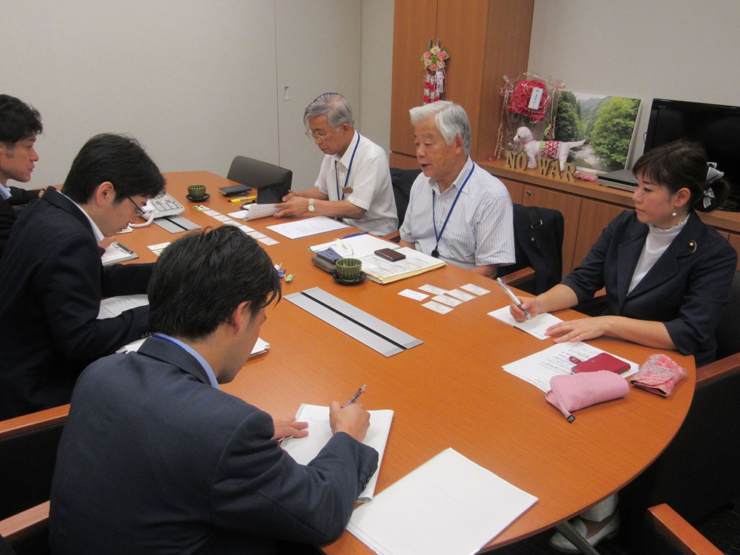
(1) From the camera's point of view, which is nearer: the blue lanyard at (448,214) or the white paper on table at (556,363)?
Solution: I'd say the white paper on table.
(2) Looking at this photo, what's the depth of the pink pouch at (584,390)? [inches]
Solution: Depth: 58.0 inches.
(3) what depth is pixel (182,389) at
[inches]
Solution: 47.0 inches or so.
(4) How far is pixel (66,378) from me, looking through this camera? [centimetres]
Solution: Around 164.3 centimetres.
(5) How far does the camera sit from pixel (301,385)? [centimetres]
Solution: Estimated at 152.9 centimetres.
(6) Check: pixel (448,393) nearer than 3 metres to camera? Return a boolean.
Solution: true
